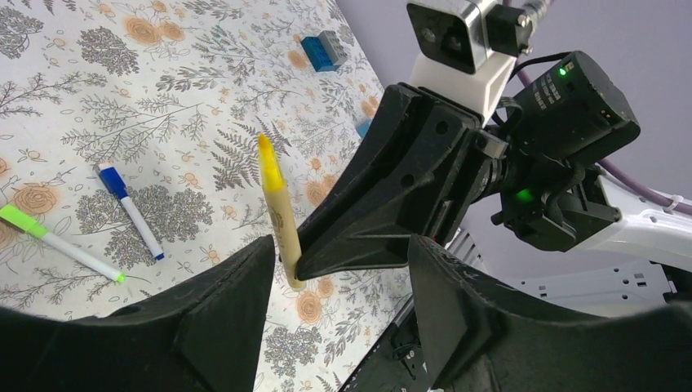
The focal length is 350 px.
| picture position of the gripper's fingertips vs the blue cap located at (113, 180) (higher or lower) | Lower. |
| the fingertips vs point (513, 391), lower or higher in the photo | Higher. |
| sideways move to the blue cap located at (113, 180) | Left by 23.1 cm. |
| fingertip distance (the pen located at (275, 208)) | 3.6 cm. |
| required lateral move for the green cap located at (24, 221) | Left. |
